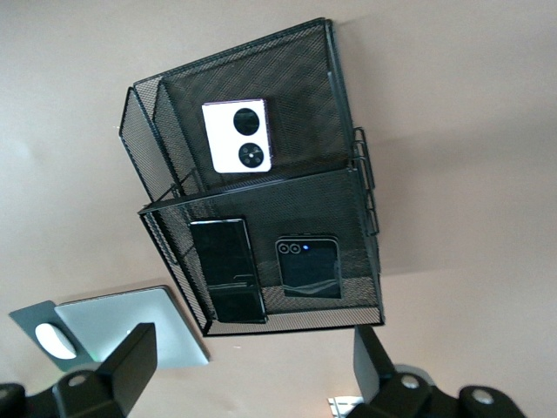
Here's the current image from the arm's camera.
* **the phone @ (221, 239) L/R of the jaws:** left
* **fingertip advance needed to reach the phone @ (221, 239):** 24.5cm
